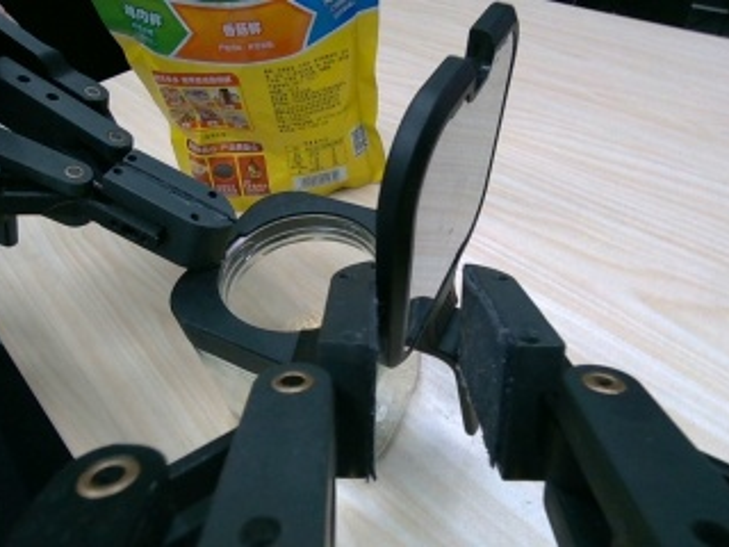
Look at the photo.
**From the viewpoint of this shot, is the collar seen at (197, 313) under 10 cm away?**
no

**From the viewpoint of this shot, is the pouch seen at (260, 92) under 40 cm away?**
yes

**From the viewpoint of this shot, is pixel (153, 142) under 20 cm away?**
no

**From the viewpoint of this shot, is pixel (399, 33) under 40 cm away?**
no

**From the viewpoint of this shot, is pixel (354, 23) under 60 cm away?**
yes

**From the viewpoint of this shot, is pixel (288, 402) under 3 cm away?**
no

